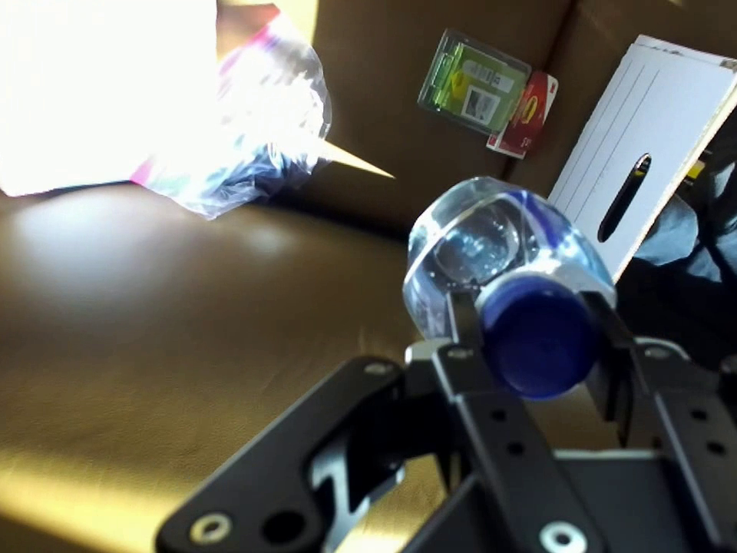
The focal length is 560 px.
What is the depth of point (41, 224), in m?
0.522
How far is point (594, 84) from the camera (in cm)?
74.9
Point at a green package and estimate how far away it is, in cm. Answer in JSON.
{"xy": [481, 81], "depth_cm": 71.2}
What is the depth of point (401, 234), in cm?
81.3
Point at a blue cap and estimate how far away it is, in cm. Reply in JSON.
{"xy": [539, 342], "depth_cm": 15.0}
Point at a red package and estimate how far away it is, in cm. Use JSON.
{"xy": [535, 107], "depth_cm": 74.7}
